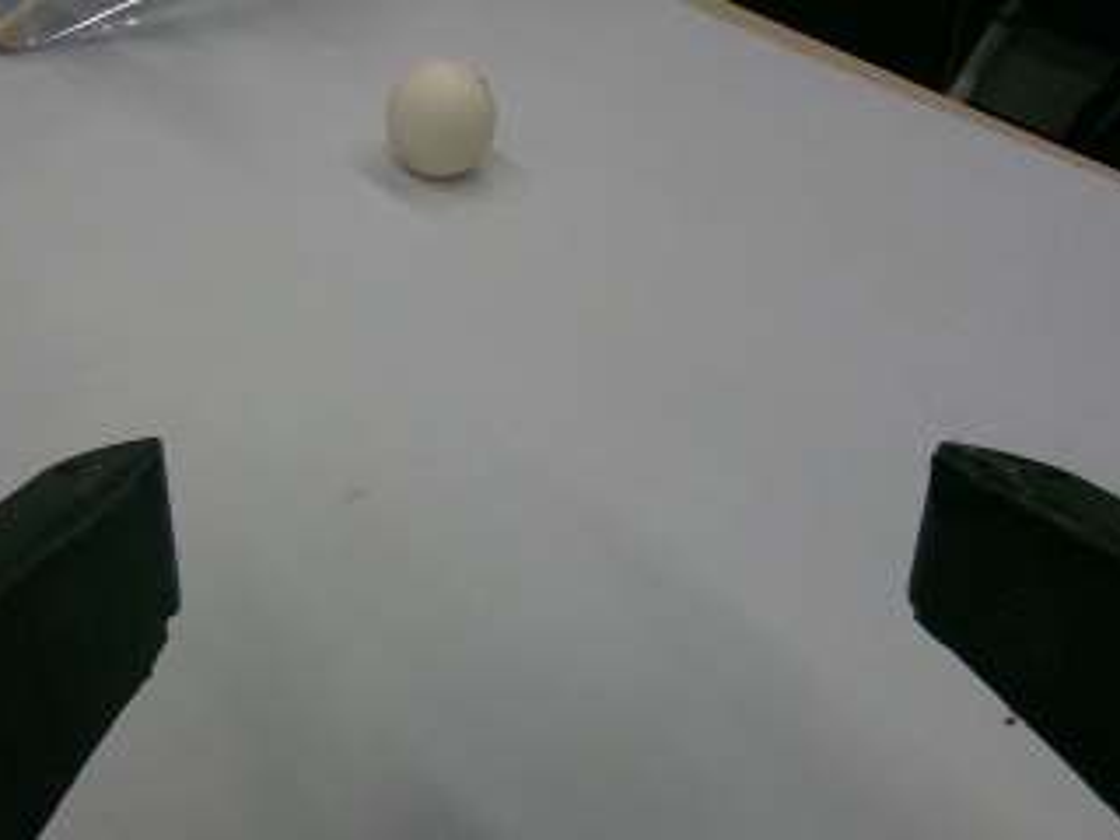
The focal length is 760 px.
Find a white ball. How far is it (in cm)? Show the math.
Location: (439, 106)
Edges: (442, 61), (442, 176)
Apparent size = 176 - 61 = 115 px
Physical size ≈ 3.9 cm
Depth = focal length · physical size / apparent size = 760 · 3.9 / 115 = 25.8 cm
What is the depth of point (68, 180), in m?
0.253
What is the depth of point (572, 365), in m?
0.225
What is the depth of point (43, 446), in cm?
18.2
